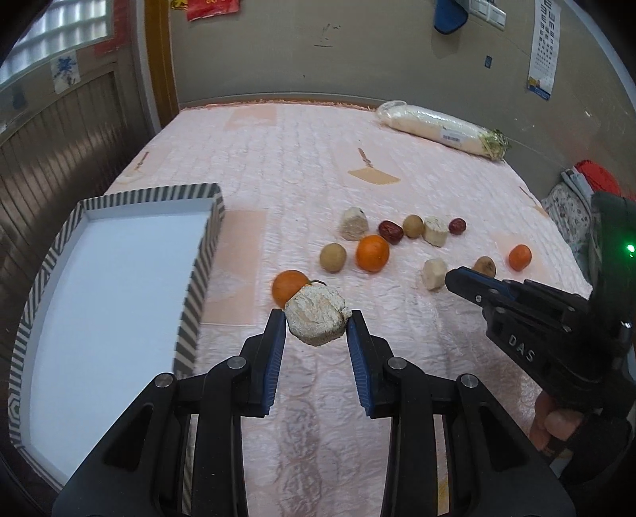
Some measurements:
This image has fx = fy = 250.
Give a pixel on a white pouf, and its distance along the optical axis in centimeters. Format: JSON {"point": null, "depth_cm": null}
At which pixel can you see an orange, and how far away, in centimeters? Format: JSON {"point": [288, 285], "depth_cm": 17.5}
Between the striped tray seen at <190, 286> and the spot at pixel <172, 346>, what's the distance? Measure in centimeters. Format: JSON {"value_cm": 5.5}
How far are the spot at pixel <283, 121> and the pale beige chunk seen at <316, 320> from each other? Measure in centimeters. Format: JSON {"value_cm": 44.5}
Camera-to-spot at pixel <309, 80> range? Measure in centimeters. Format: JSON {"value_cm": 59.0}
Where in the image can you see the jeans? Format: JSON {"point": null}
